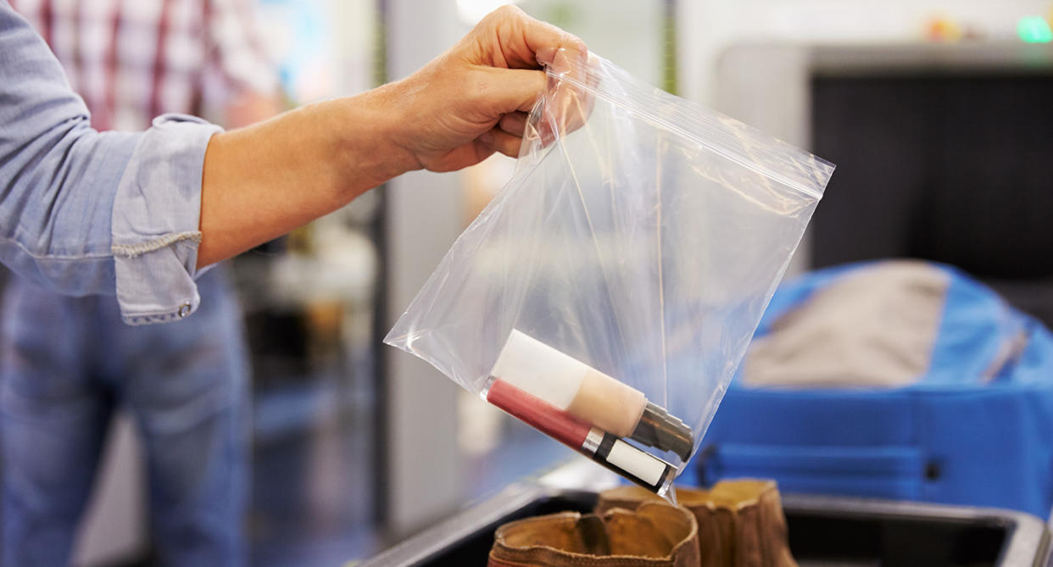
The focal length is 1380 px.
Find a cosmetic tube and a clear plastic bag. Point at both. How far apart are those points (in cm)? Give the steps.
Cosmetic tube: at (588, 395), depth ≈ 70.1 cm
Clear plastic bag: at (618, 270), depth ≈ 76.3 cm
Gap across the image ≈ 6.7 cm
Depth gap = 76.3 − 70.1 = 6.2 cm
Straight-line distance = √(gap across the image² + depth gap²) = √(6.7² + 6.2²) = 9.1 cm
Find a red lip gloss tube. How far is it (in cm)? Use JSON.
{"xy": [582, 436], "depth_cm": 70.2}
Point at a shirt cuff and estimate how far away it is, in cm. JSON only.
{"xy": [161, 221], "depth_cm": 79.0}
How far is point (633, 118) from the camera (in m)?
0.770
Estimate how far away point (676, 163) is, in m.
0.764
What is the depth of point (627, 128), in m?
0.771
